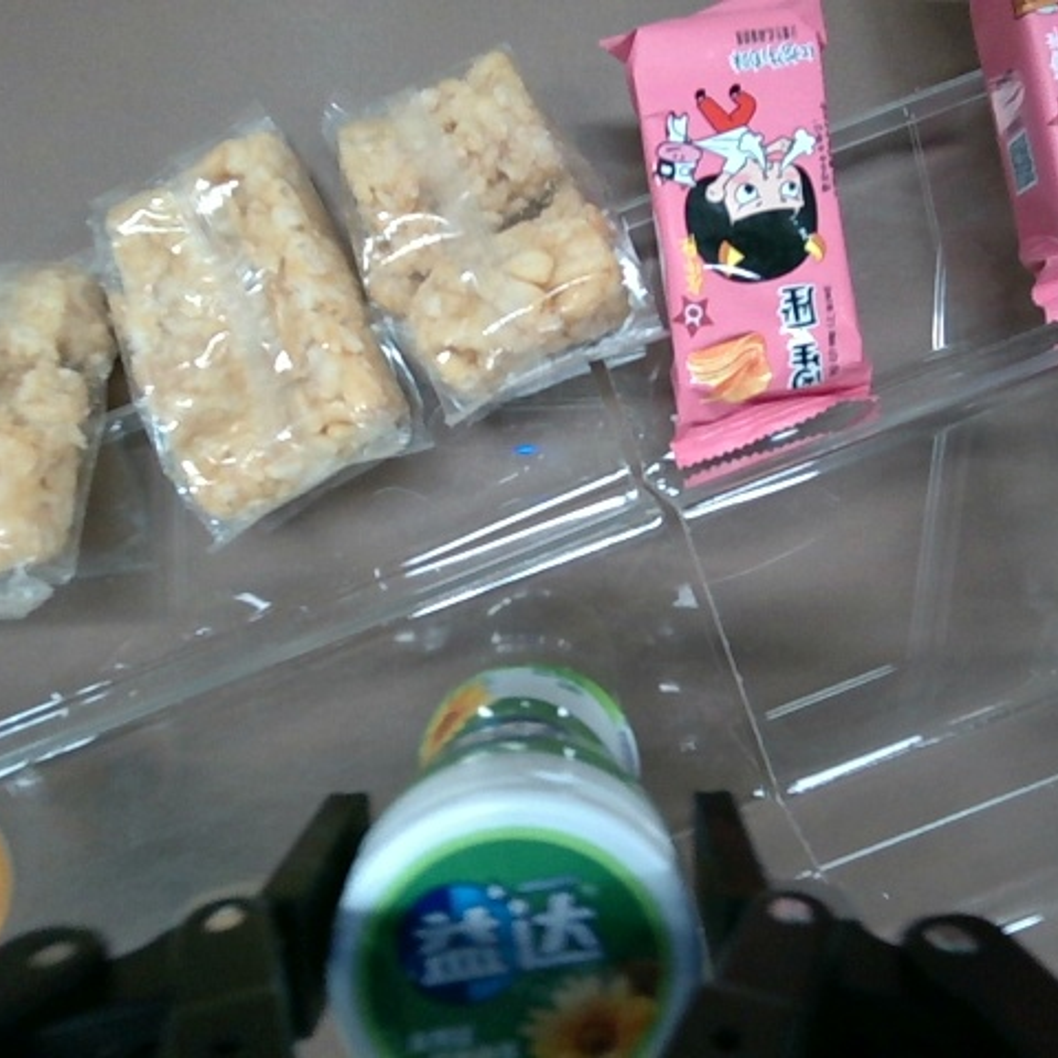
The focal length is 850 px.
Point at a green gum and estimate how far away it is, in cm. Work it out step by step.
Position in the image: (516, 929)
Edges: (355, 860), (677, 860)
Apparent size = 677 - 355 = 322 px
Actual size ~ 4.7 cm
Depth = focal length * actual size / apparent size = 850 * 4.7 / 322 = 12.4 cm
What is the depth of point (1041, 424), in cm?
28.7
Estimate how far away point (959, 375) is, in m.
0.285
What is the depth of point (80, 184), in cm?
27.3
